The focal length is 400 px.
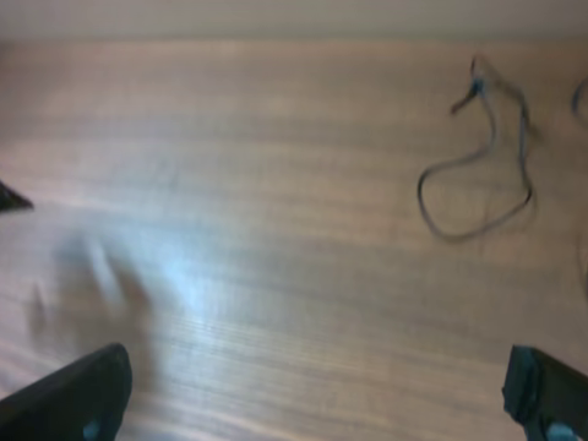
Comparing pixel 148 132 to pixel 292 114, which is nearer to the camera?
pixel 292 114

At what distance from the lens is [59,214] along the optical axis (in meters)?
0.63

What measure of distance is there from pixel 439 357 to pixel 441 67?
0.44m

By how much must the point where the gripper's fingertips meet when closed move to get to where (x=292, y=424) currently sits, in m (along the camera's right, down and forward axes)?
(-0.008, 0.178, 0.319)

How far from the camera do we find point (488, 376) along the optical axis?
39.1cm

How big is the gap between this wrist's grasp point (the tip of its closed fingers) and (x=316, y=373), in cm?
36.3

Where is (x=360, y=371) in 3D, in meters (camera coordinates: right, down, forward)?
(0.072, 0.163, 0.422)

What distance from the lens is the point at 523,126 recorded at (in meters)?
0.52

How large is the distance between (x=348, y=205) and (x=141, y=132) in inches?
15.05

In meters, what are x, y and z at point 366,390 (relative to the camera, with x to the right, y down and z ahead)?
(0.077, 0.178, 0.412)

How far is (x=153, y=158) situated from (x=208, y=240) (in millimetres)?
192

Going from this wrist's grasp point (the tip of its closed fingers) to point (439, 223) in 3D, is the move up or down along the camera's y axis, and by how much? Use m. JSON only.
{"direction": "up", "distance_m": 0.031}

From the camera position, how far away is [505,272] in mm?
436

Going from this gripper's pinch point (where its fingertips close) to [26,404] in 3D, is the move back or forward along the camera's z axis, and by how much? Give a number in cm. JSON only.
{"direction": "back", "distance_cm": 2.7}

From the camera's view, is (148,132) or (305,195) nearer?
(305,195)

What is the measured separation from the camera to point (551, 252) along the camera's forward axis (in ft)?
1.42

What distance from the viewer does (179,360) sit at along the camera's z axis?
47.5cm

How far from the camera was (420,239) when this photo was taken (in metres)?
0.48

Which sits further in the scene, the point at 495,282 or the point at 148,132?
the point at 148,132

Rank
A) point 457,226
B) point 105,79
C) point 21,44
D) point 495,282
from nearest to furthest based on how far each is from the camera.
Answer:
1. point 495,282
2. point 457,226
3. point 105,79
4. point 21,44

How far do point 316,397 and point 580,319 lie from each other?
11.48 inches

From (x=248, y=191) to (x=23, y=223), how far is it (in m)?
0.36

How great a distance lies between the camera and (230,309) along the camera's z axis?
491 millimetres

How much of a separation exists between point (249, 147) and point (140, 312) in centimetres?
27.8

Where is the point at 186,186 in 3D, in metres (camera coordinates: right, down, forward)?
(-0.157, -0.050, 0.602)

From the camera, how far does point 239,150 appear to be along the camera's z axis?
0.61m

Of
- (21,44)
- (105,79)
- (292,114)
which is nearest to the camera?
(292,114)
